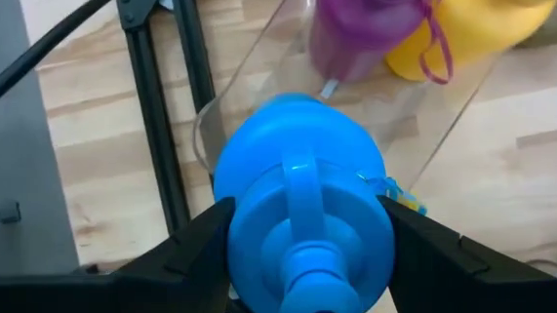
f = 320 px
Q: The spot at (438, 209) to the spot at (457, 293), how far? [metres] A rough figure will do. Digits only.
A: 0.30
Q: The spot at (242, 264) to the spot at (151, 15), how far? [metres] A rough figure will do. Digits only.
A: 0.33
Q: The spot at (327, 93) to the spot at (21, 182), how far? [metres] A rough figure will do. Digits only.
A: 1.48
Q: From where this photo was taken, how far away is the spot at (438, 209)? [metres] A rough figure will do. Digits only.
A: 0.33
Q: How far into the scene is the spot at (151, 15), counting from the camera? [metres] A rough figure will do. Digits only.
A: 0.34
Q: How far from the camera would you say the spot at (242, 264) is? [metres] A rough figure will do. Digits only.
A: 0.08
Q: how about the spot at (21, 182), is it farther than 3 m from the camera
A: No
